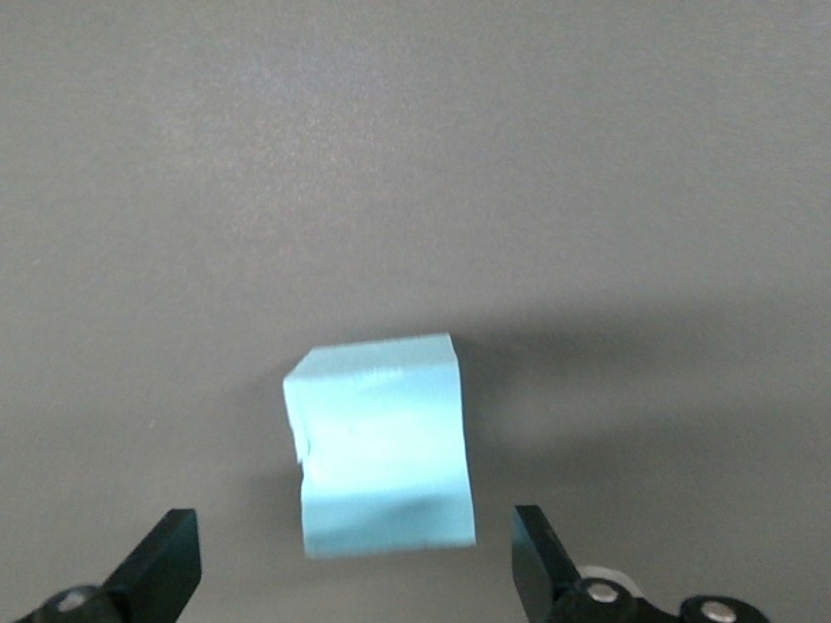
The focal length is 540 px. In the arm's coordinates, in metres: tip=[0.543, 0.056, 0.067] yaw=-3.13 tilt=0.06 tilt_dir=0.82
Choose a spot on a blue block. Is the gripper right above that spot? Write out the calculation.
Blue block: at (376, 422)
Going straight down, the gripper lands at: (358, 539)
Error right in the image ≈ 0.006 m
Error up in the image ≈ 0.037 m
Image right, in the arm's axes = (cos(yaw), sin(yaw)) = (cos(-3.13), sin(-3.13)) = (-1.000, -0.012)
Image up, in the arm's axes = (-sin(yaw), cos(yaw)) = (0.012, -1.000)
Move = error right × image right + error up × image up = 0.006 × (-1.000, -0.012) + 0.037 × (0.012, -1.000) = (-0.006, -0.037) m
Target = tip + move = (0.543, 0.056) + (-0.006, -0.037) = (0.537, 0.019) m
Distance to move = √((-0.006)² + (-0.037)²) = 0.037 m
Lined up (within 0.02 m)? 0.037 ≥ 0.02, so no
